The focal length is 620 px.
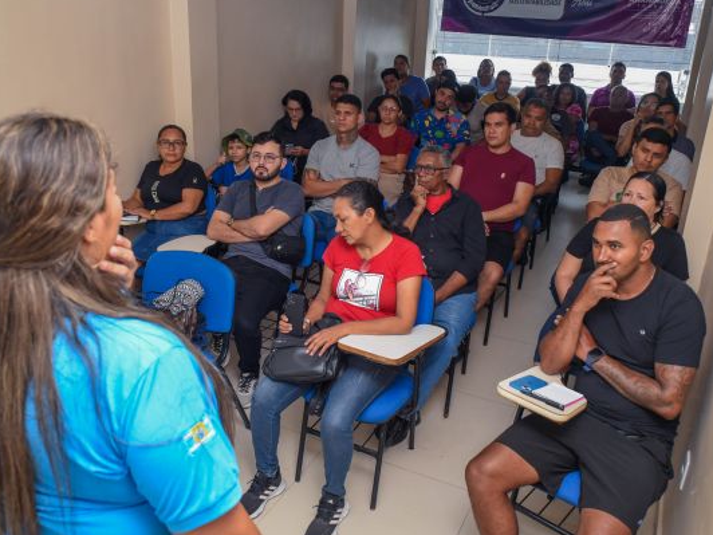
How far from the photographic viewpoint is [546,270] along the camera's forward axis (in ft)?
17.0

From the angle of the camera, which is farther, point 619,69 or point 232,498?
point 619,69

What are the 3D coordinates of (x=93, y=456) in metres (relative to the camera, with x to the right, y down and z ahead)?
(-0.34, 0.25, 0.81)

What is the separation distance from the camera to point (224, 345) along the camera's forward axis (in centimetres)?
309

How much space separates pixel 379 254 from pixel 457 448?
1028 mm

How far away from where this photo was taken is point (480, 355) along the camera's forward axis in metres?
3.76

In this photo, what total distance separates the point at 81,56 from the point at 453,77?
6.11 m

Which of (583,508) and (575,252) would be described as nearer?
(583,508)

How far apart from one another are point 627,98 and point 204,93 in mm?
5517

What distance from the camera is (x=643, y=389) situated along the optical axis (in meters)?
2.03

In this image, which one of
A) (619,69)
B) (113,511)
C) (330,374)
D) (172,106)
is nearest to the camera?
(113,511)

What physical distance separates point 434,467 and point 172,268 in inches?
59.9

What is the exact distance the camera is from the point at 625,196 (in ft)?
9.34

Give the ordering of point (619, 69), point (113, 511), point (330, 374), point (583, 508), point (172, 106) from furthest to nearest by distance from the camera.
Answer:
1. point (619, 69)
2. point (172, 106)
3. point (330, 374)
4. point (583, 508)
5. point (113, 511)

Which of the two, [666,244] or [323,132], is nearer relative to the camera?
[666,244]

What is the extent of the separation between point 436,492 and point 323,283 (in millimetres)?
1019

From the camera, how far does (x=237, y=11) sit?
4.74 meters

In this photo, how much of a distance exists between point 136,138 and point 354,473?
8.46 ft

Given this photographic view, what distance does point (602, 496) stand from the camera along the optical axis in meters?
1.93

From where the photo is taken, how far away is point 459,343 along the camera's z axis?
10.0 ft

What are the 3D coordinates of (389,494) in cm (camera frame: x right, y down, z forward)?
(14, 95, 260)

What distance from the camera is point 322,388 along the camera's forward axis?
2543mm

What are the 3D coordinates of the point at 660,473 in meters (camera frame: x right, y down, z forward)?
(0.98, 0.67, 2.01)
